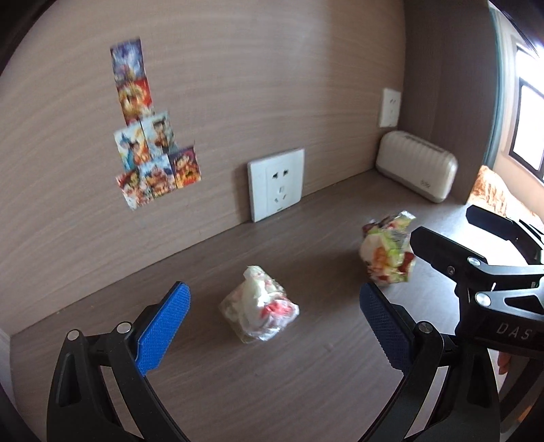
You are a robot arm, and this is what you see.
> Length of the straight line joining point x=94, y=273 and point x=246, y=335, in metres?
0.193 m
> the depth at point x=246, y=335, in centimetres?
16.0 cm
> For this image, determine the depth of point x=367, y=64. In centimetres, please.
24.1 cm
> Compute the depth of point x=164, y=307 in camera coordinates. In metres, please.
0.081 m
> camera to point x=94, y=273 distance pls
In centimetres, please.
17.7 cm
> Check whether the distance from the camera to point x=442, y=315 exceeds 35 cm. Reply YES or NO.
NO
